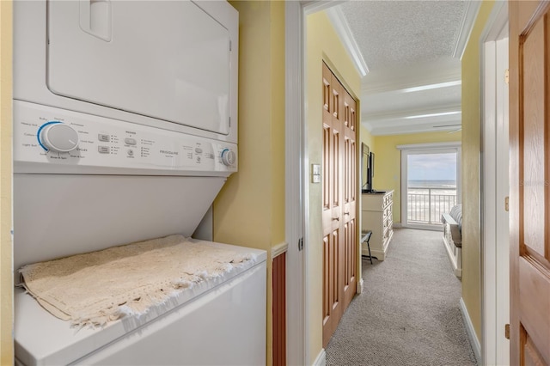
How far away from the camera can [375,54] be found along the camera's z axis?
2650 mm

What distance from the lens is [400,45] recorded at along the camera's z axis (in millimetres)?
2461

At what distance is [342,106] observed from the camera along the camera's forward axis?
2.39m

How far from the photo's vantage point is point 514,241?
852 mm

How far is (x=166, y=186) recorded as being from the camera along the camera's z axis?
3.00ft

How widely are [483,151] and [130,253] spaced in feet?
6.81

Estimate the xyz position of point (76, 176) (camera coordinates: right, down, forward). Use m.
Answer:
(-0.50, -0.02, 0.66)

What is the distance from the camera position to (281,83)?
1.24m

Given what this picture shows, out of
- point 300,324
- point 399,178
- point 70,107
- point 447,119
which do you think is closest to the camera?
point 70,107

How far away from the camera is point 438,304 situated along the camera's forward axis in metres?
2.61

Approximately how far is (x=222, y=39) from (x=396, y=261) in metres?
3.95

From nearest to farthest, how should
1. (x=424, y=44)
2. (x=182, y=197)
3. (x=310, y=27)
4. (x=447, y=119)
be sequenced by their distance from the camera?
1. (x=182, y=197)
2. (x=310, y=27)
3. (x=424, y=44)
4. (x=447, y=119)

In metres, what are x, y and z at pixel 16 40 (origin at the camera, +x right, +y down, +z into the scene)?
(-0.51, -0.28, 0.52)

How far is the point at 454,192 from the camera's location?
6.48 metres

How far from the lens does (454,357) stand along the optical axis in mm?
1854

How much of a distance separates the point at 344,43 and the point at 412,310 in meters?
2.56

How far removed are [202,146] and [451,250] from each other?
4.38m

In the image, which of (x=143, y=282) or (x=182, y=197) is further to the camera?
(x=182, y=197)

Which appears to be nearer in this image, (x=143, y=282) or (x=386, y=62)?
(x=143, y=282)

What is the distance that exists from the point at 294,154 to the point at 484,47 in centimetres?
151

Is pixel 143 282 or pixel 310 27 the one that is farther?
pixel 310 27

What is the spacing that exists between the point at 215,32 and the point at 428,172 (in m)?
7.05

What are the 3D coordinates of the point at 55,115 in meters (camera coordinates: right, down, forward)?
(-0.49, -0.15, 0.58)
